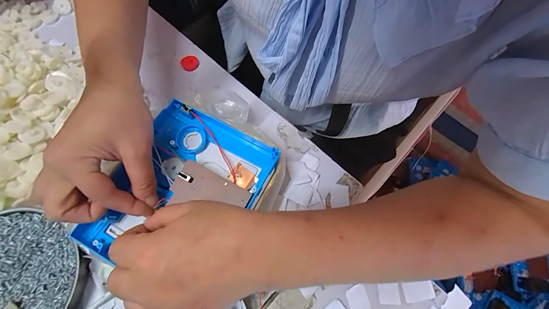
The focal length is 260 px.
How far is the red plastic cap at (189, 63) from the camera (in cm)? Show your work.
Edges: (180, 63), (199, 63)
Real size ~ 2.6 cm
Size in pixels = 199 - 180 = 19 px
Distance from the camera = focal length * real size / size in pixels = 260 * 2.6 / 19 = 35.6 cm
